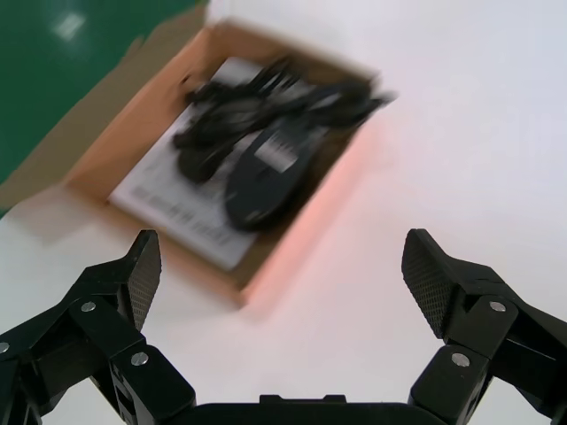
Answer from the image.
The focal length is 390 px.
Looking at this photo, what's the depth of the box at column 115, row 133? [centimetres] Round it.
Approx. 35 cm
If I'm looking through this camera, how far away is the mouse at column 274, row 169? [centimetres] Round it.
Approx. 33 cm
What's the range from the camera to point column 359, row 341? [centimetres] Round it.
Approx. 30 cm
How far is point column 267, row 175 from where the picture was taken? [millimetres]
Approx. 328 mm
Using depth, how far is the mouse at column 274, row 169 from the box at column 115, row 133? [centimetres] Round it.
Approx. 15 cm
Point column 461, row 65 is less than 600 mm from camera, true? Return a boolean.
True
